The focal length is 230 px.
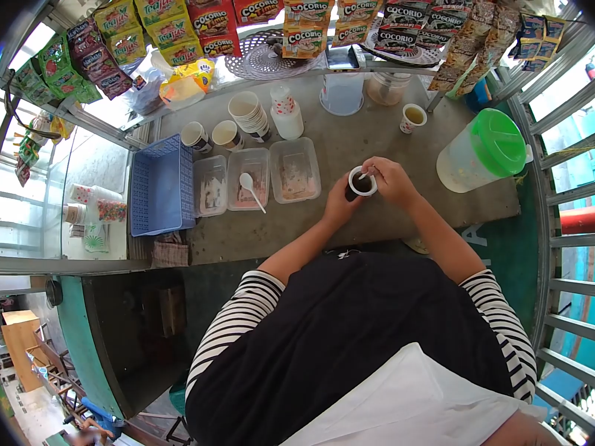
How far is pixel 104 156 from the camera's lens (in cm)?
61.6

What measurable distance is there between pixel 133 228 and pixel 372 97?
0.84 metres

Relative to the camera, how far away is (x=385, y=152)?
1.966 ft

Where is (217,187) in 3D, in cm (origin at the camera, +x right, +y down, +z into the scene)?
(-23.2, -10.6, 63.6)

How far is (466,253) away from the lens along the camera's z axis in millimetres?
353

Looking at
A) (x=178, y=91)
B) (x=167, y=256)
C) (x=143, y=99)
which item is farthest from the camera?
(x=167, y=256)

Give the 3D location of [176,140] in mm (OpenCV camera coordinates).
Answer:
(-365, -251, 589)

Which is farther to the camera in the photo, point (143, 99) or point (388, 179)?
point (143, 99)

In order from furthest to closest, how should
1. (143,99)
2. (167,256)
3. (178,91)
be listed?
(167,256), (143,99), (178,91)

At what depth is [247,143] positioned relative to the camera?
25.35 inches

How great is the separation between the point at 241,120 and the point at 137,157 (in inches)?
16.52

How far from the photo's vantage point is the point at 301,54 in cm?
31.9

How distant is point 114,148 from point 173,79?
469mm

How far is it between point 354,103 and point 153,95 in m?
0.57

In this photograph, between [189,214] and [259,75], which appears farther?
[189,214]

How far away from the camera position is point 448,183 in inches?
20.84

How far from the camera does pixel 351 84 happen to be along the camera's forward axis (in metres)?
0.52

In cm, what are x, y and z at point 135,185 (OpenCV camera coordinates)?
(-52.2, -12.3, 59.6)

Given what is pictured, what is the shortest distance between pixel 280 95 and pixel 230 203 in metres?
0.31

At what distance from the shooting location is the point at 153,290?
1.26m

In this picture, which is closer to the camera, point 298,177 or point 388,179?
point 388,179

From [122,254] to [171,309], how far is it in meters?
0.98

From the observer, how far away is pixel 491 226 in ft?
2.50
